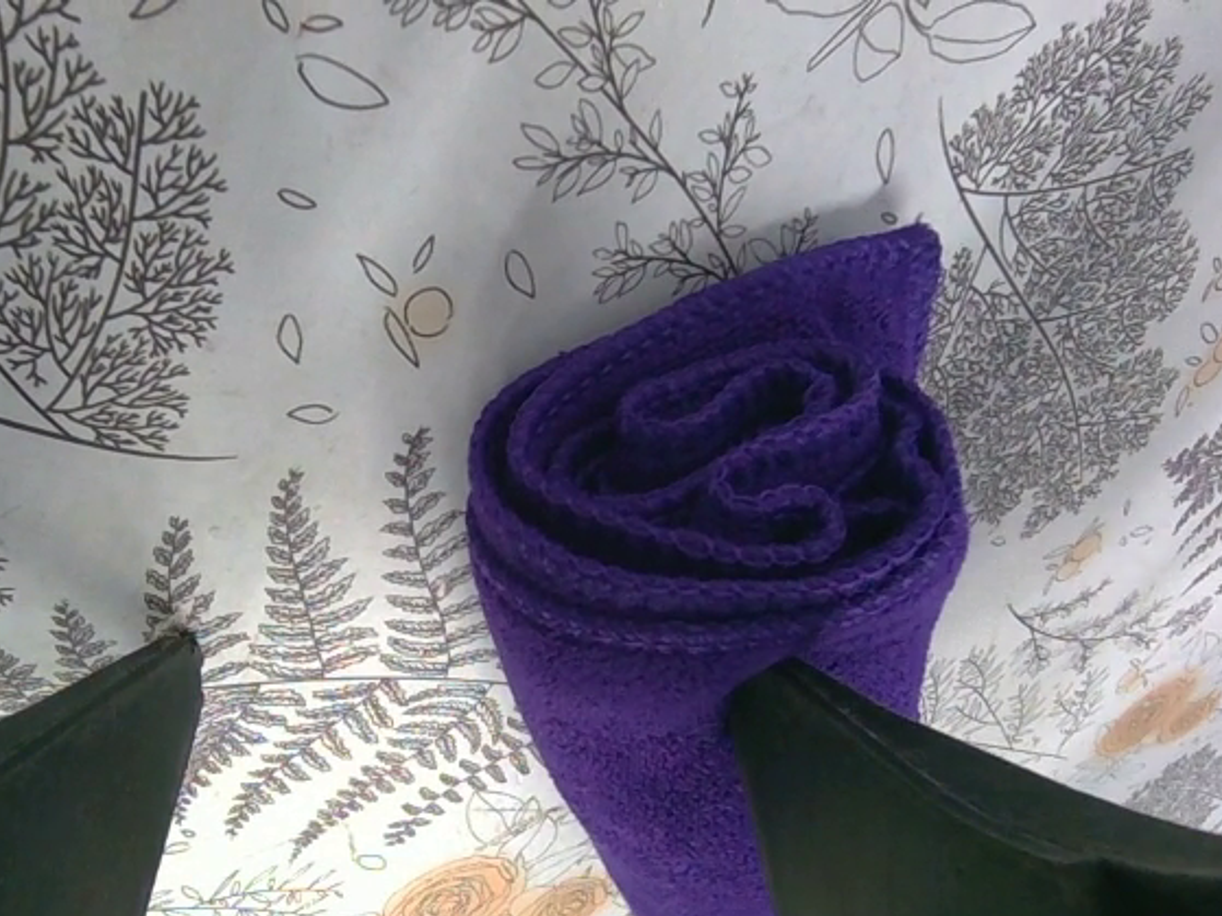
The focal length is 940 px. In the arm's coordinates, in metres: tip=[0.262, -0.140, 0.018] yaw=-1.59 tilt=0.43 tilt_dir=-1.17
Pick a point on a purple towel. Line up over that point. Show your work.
Purple towel: pixel (720, 519)
Going straight down, the gripper lands at: (422, 587)
Offset right in the image ≈ 0.032 m
Offset up in the image ≈ 0.031 m
Image right, in the arm's axes = (cos(yaw), sin(yaw)) = (cos(-1.59), sin(-1.59)) = (-0.019, -1.000)
Image up, in the arm's axes = (-sin(yaw), cos(yaw)) = (1.000, -0.019)
Move = offset right · image right + offset up · image up = 0.032 · (-0.019, -1.000) + 0.031 · (1.000, -0.019) = (0.030, -0.033) m
Target = tip + move = (0.262, -0.140) + (0.030, -0.033) = (0.292, -0.173) m
Length of the move = √(0.030² + (-0.033)²) = 0.045 m
Already lined up (within 0.02 m)? 0.045 ≥ 0.02, so no
